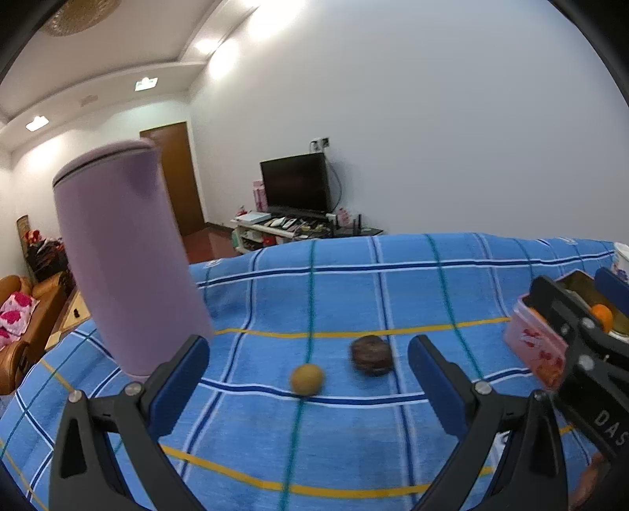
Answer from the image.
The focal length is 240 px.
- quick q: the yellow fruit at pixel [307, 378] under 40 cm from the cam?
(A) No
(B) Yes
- B
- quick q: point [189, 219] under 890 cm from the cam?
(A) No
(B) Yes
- B
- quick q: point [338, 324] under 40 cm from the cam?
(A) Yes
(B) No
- A
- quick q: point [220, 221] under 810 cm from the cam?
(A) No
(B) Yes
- B
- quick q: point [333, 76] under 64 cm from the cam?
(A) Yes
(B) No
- B
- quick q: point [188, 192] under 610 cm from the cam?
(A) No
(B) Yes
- B
